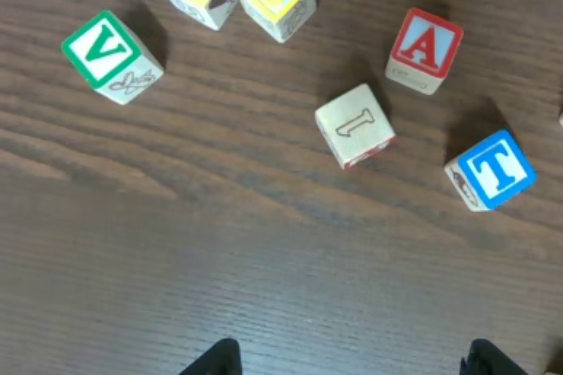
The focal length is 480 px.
> Were the photo printed and hung upside down on a wall, which of the block seen at (104, 48) or the wooden cube seen at (353, 124) would be seen nearer the floor?
the block
> Which way, leftward or rightward in the camera's view, must the wooden cube seen at (353, 124) be slid to knock into the block seen at (104, 48)?
leftward
> If this photo were turned upside down, would the wooden cube seen at (353, 124) show up to the left or right of the block seen at (104, 48)?
left
